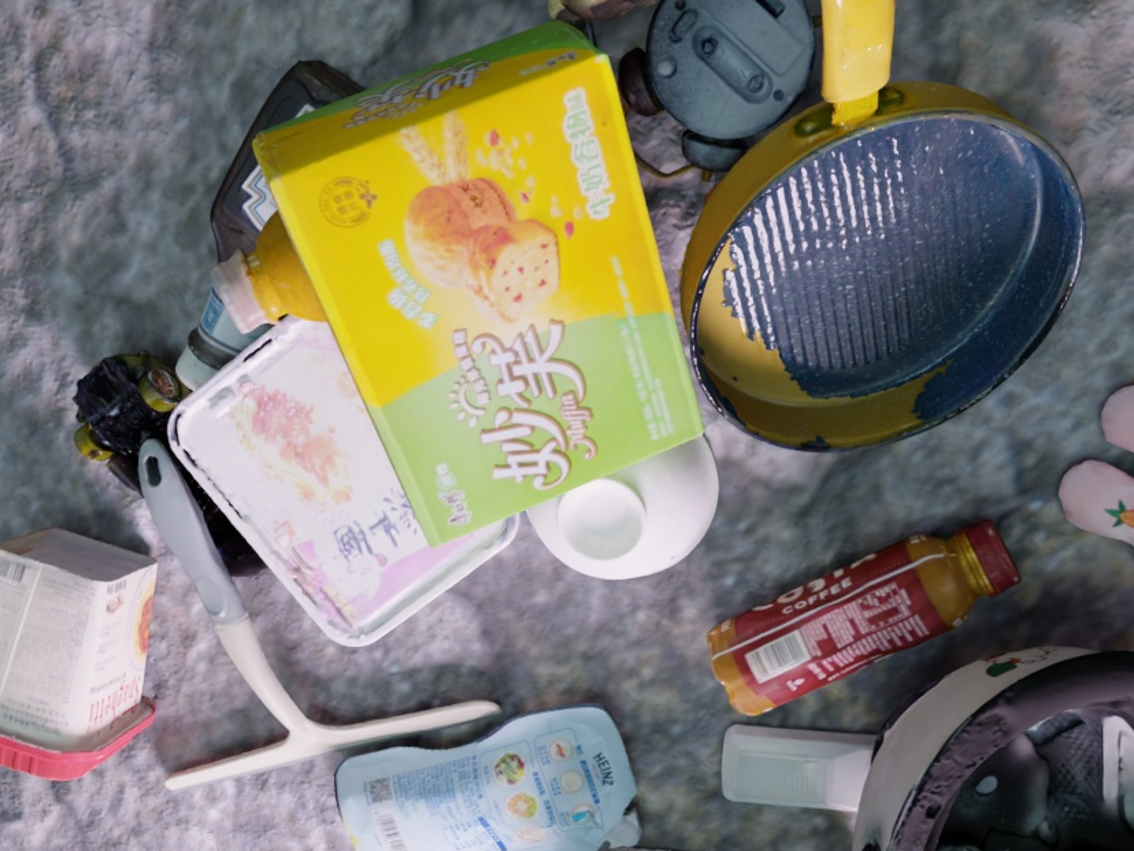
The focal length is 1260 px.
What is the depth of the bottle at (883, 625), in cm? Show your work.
Opposite edges: (716, 678), (1008, 549)
Actual span: about 18.1 cm
Span in pixels = sqrt((1008 - 716)^2 + (678 - 549)^2) = 319 px
Depth = focal length * actual span / span in pixels = 1260 * 18.1 / 319 = 71.5 cm
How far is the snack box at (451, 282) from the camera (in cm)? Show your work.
Opposite edges: (414, 72), (583, 485)
Actual span: about 21.6 cm
Span in pixels = sqrt((583 - 414)^2 + (485 - 72)^2) = 446 px
Depth = focal length * actual span / span in pixels = 1260 * 21.6 / 446 = 61.0 cm
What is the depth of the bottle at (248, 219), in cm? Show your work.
Opposite edges: (321, 60), (190, 390)
Actual span: about 19.8 cm
Span in pixels = sqrt((321 - 190)^2 + (390 - 60)^2) = 355 px
Depth = focal length * actual span / span in pixels = 1260 * 19.8 / 355 = 70.3 cm
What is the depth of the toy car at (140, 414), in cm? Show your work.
Opposite edges: (135, 353), (234, 576)
Actual span: about 14.7 cm
Span in pixels = sqrt((234 - 135)^2 + (576 - 353)^2) = 244 px
Depth = focal length * actual span / span in pixels = 1260 * 14.7 / 244 = 75.9 cm
